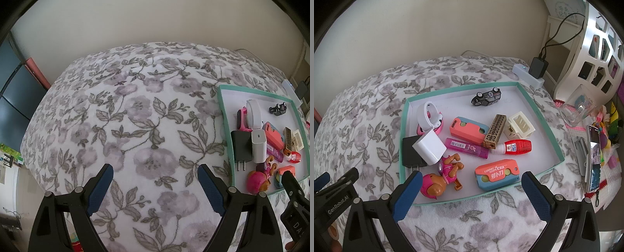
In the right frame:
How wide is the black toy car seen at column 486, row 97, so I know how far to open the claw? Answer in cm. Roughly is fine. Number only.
3
